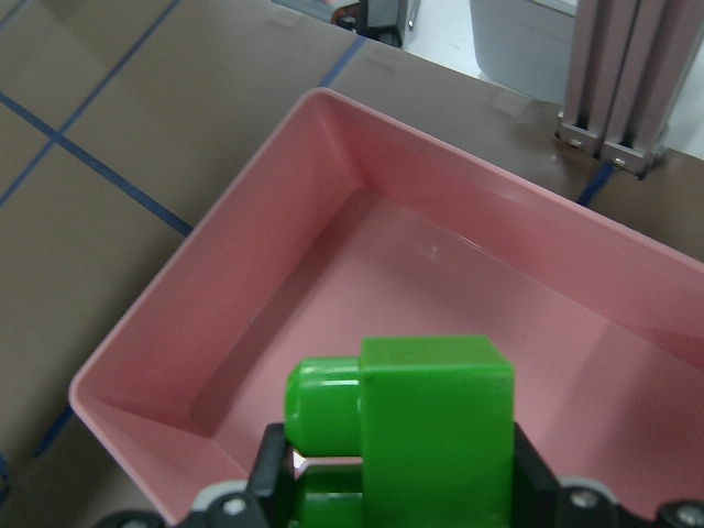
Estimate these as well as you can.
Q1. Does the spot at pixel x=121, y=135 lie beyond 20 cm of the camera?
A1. Yes.

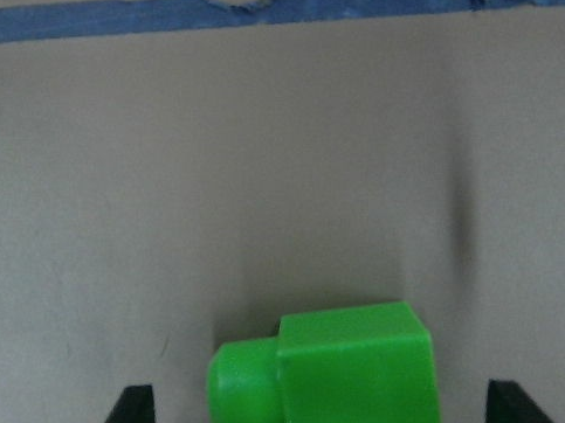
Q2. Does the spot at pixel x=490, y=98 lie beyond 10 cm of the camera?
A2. Yes.

